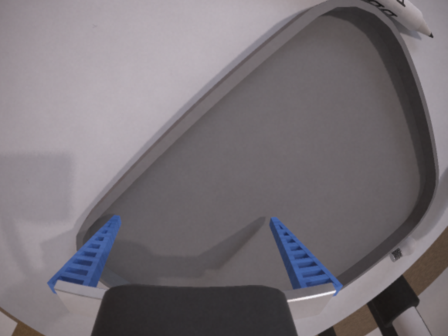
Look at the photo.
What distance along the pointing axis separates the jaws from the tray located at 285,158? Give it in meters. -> 0.007 meters.
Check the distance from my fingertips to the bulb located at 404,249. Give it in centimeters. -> 23.0 centimeters.
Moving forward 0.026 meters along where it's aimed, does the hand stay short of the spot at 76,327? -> No.
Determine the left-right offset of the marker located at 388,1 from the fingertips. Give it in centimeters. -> 11.4 centimeters to the right.
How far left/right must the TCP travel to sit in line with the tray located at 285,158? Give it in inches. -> 2.2 inches to the right.
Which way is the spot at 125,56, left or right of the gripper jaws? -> Left.
